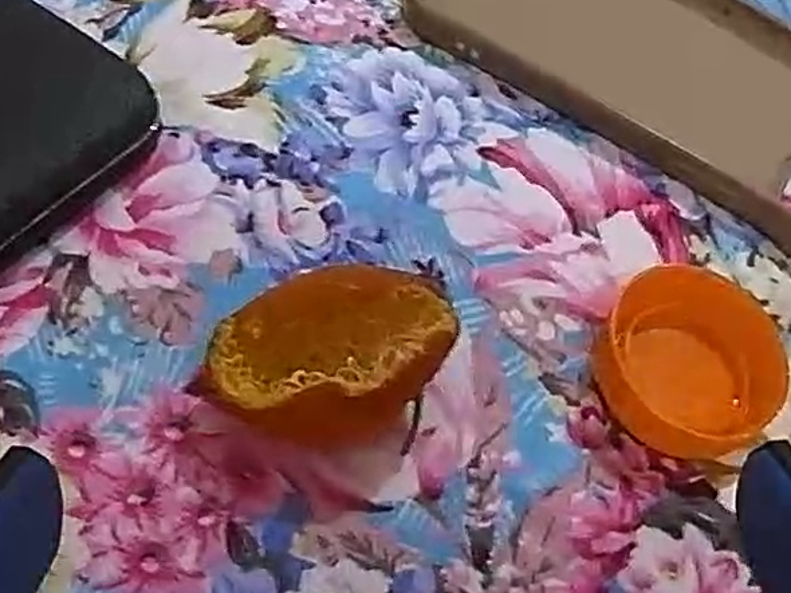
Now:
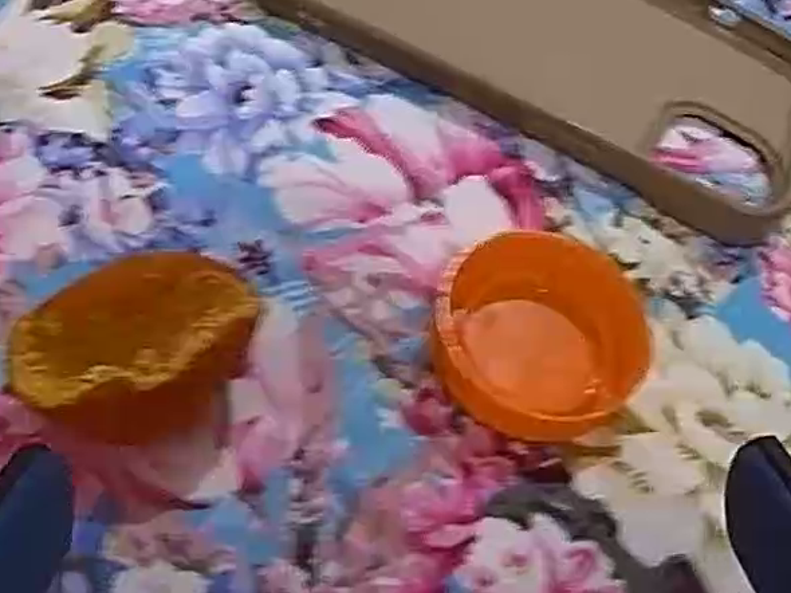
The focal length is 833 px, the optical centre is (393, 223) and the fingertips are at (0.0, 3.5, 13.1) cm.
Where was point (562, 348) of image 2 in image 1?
[708, 375]
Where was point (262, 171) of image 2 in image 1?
[432, 193]
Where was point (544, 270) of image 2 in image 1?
[692, 302]
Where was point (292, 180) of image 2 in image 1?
[461, 204]
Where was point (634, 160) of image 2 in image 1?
[766, 204]
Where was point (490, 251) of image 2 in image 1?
[645, 282]
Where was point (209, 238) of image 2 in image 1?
[383, 253]
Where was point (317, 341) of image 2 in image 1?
[488, 358]
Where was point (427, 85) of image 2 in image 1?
[576, 121]
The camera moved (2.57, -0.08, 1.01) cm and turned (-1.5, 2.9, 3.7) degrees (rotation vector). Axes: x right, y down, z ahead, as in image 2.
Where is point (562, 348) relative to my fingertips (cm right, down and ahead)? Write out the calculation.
Same point in image 1: (708, 375)
Lens distortion: too large to triangulate
Depth ≈ 15.3 cm
Right of the camera = (x - centre x) × depth / focal length = (562 - 393) × 15.3 / 833 = 3.1 cm
Down from the camera = (y - centre y) × depth / focal length = (348 - 223) × 15.3 / 833 = 2.3 cm
From the fingertips = (right, down, depth) - fingertips = (3.1, 2.3, 15.3) - (0.0, 3.5, 13.1) = (3.1, -1.2, 2.2) cm
Between the fingers? no
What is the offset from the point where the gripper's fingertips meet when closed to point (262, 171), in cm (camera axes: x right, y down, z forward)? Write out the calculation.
Same point in image 1: (432, 193)
Lens distortion: small
Corrected for the turn = (432, 193) rotated by (1.5, -2.9, -3.7) degrees = (387, 170)
Shift in x = 387 - 262 = 125 px
Pixels from centre = 387 - 393 = -6 px
Depth = (focal length × move right - pixels from centre × move ahead) / shift = (833 × 2.57 - (-6) × 1.01) / 125 = (2140.81 - (-6.06)) / 125 = 2146.87 / 125 = 17.2 cm
Right of the camera = (x - centre x) × depth / focal length = (262 - 393) × 17.2 / 833 = -2.7 cm
Down from the camera = (y - centre y) × depth / focal length = (171 - 223) × 17.2 / 833 = -1.1 cm
From the fingertips = (right, down, depth) - fingertips = (-2.7, -1.1, 17.2) - (0.0, 3.5, 13.1) = (-2.7, -4.6, 4.1) cm
Between the fingers? no
